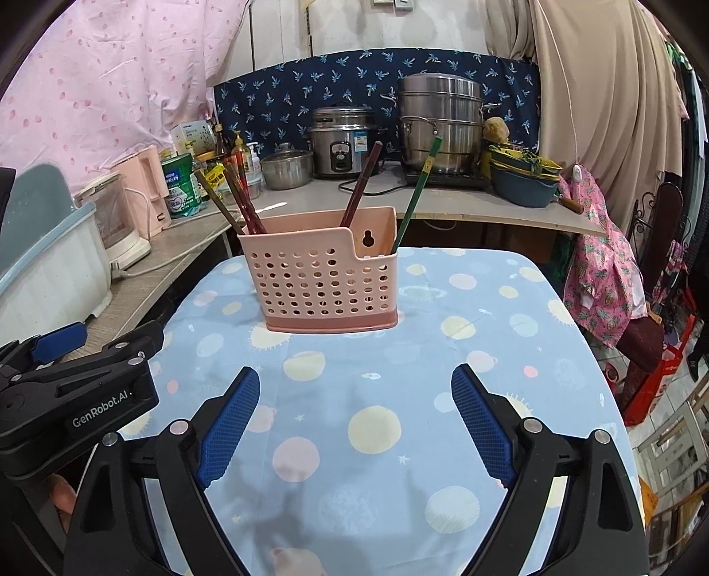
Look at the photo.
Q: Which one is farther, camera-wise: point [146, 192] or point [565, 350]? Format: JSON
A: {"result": "point [146, 192]"}
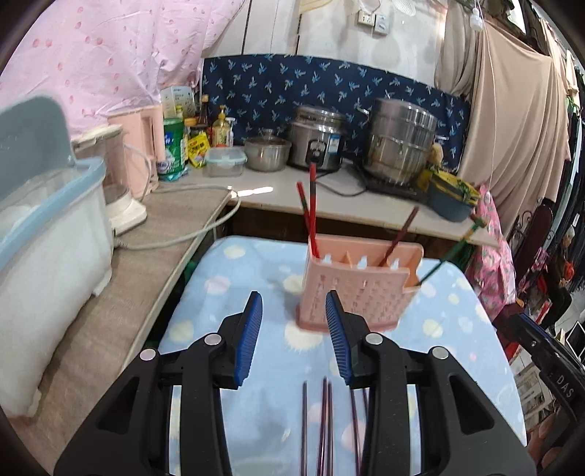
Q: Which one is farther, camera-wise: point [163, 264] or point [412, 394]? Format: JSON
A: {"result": "point [163, 264]"}
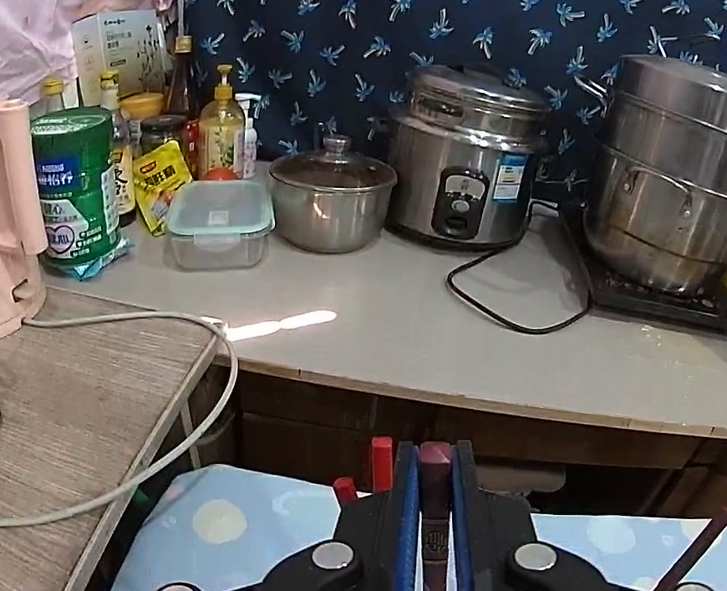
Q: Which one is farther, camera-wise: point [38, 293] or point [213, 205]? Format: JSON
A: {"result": "point [213, 205]"}
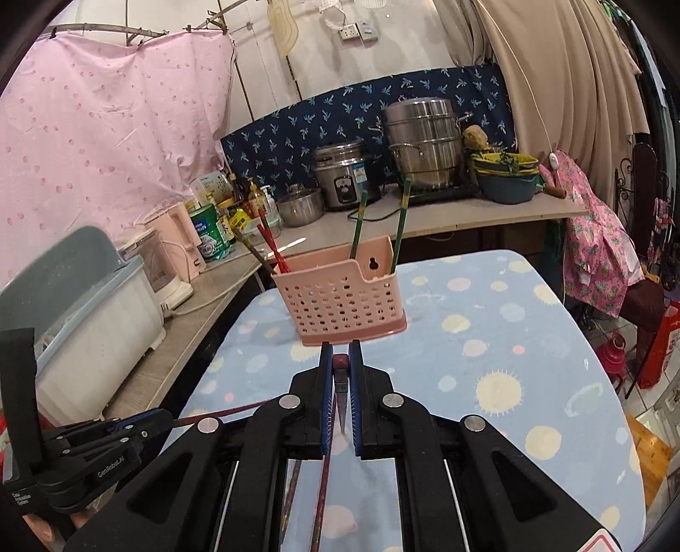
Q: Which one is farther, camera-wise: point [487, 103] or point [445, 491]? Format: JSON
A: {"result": "point [487, 103]"}
